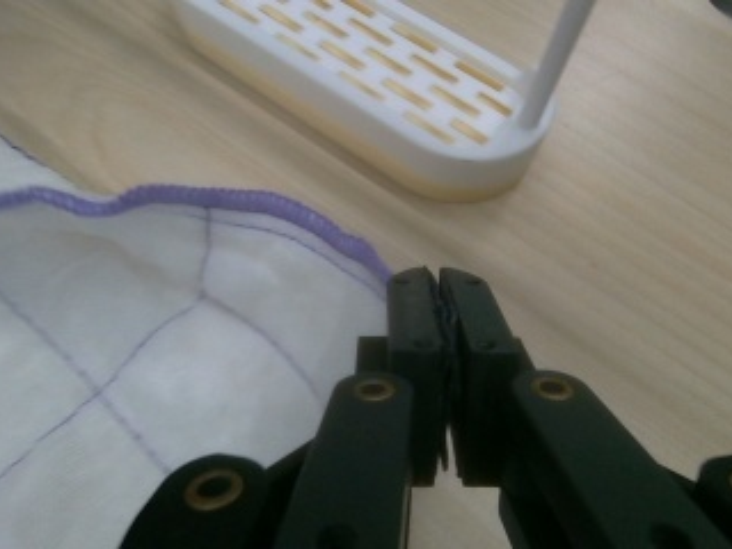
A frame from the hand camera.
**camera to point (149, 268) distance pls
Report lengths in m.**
0.17

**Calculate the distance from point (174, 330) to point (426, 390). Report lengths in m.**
0.11

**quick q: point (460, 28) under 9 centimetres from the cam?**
no

